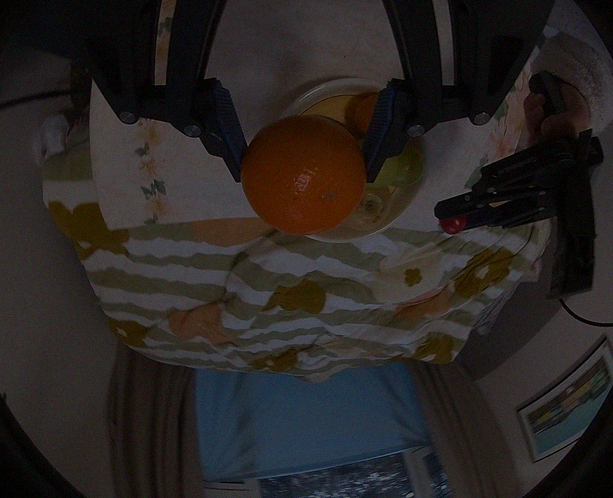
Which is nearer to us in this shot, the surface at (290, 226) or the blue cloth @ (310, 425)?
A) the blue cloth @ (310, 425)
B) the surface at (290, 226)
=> B) the surface at (290, 226)
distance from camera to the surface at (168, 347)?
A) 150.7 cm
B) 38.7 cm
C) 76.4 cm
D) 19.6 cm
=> C) 76.4 cm
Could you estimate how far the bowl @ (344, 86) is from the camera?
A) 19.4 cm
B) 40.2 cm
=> A) 19.4 cm
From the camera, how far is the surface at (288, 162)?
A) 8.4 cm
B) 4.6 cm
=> A) 8.4 cm
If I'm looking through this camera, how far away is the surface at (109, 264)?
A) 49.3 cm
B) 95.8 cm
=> A) 49.3 cm
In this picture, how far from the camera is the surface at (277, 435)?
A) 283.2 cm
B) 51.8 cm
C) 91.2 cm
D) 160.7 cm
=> C) 91.2 cm
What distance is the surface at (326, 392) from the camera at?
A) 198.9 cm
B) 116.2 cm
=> B) 116.2 cm
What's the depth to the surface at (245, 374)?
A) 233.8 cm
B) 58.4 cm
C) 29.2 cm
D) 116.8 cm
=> D) 116.8 cm
